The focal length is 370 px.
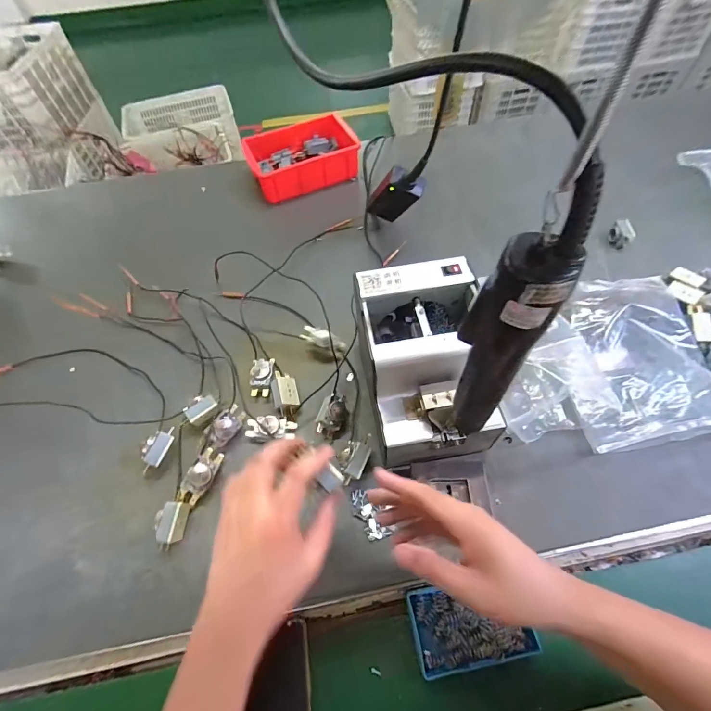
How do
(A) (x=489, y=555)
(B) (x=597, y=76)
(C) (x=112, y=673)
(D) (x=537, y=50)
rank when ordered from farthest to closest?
(B) (x=597, y=76) > (D) (x=537, y=50) > (C) (x=112, y=673) > (A) (x=489, y=555)

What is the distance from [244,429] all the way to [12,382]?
34.2 cm

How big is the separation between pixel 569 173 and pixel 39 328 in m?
0.765

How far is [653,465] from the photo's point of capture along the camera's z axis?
416 mm

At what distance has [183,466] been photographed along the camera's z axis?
440 millimetres

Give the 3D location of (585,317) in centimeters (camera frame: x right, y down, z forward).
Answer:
(29.9, -4.9, 47.6)

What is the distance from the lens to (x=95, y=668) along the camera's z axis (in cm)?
36.1

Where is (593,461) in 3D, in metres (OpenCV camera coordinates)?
(0.266, 0.118, 0.410)

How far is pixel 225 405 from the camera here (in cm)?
46.3

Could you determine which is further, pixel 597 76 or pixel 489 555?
pixel 597 76

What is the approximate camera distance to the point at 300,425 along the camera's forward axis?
1.506 feet

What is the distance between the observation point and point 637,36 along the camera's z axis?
5.104 feet

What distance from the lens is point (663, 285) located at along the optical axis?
50.6 centimetres

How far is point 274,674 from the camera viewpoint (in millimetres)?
354

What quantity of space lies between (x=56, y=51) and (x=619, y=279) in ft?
7.699

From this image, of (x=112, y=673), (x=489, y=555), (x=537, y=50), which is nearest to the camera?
(x=489, y=555)

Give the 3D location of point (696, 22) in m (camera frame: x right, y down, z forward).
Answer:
(1.324, -1.292, 1.424)

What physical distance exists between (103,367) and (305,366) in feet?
0.947

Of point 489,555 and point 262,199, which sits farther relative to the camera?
point 262,199

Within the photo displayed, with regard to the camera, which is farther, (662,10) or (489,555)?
(662,10)

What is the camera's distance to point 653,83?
64.41 inches

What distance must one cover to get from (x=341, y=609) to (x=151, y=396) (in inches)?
13.71

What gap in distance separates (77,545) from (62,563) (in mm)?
20
